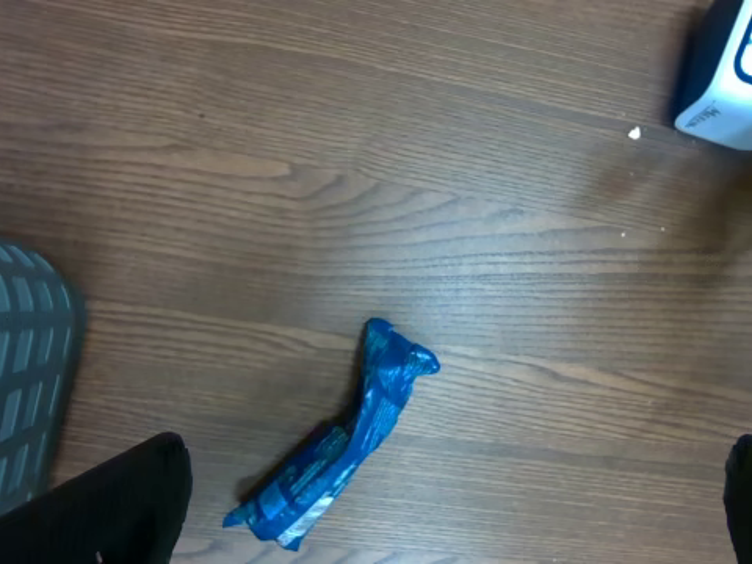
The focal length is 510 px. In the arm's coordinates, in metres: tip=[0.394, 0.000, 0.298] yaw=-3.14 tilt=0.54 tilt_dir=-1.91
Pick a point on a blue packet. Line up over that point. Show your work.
Blue packet: pixel (289, 502)
Going straight down, the gripper lands at: (375, 348)
Offset right in the picture ~ -0.056 m
Offset up in the picture ~ -0.103 m
Picture right, in the arm's axes = (cos(yaw), sin(yaw)) = (cos(-3.14), sin(-3.14)) = (-1.000, -0.002)
Picture up, in the arm's axes = (-sin(yaw), cos(yaw)) = (0.002, -1.000)
Move = offset right * picture right + offset up * picture up = -0.056 * (-1.000, -0.002) + (-0.103) * (0.002, -1.000) = (0.056, 0.103) m
Goal = tip + move = (0.394, 0.000) + (0.056, 0.103) = (0.450, 0.103) m
Distance to move = sqrt(0.056**2 + 0.103**2) = 0.117 m
Lined up already (within 0.02 m)? 0.117 >= 0.02, so no
